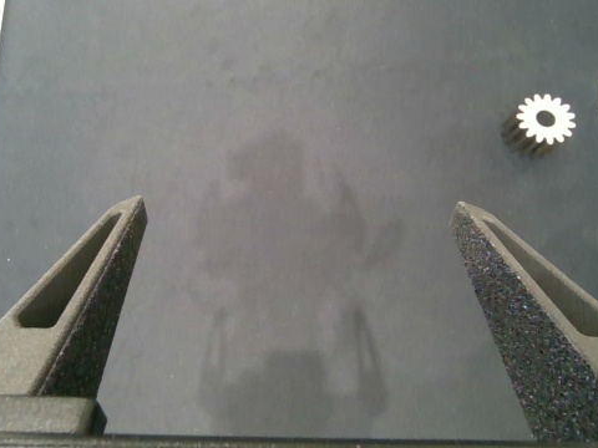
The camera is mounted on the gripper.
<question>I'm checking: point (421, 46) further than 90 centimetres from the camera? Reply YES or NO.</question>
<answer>NO.</answer>
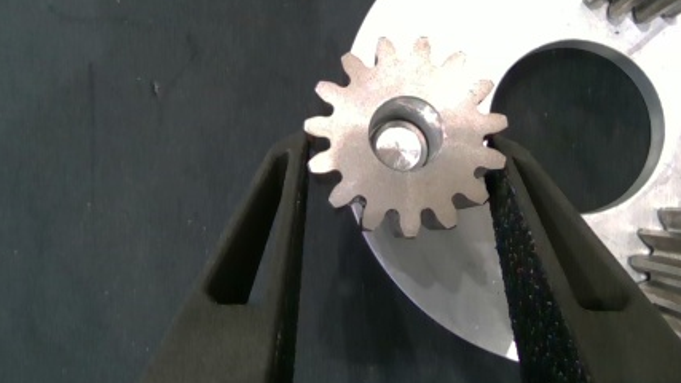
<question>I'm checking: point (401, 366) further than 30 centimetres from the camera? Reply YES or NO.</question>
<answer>NO.</answer>
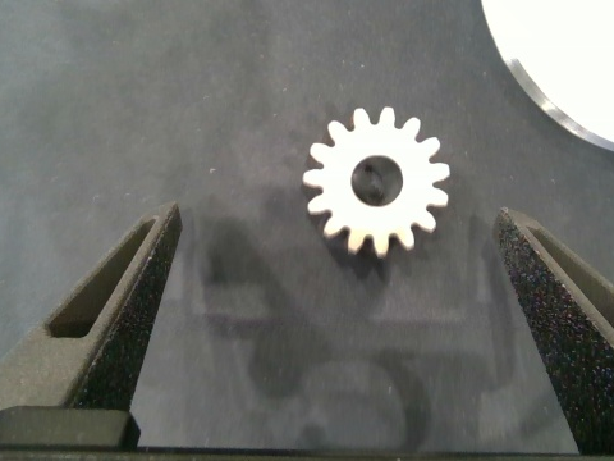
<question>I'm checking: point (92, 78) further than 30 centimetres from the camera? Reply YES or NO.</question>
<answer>NO.</answer>
